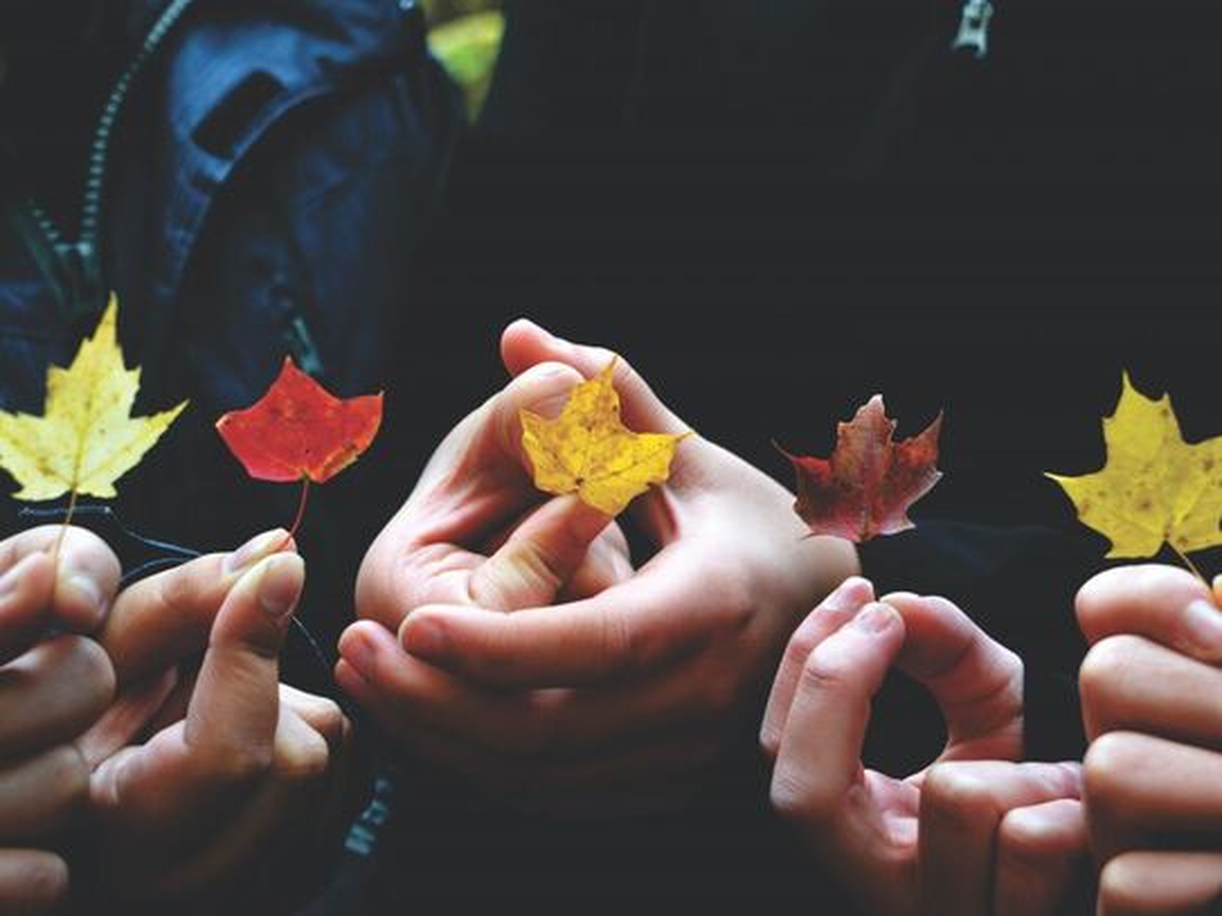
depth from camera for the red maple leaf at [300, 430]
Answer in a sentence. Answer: From the lens, the red maple leaf at [300, 430] is about 497 millimeters away.
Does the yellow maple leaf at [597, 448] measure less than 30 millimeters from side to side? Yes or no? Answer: no
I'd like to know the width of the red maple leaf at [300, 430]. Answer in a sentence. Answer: From the image, the width of the red maple leaf at [300, 430] is estimated at 46 millimeters.
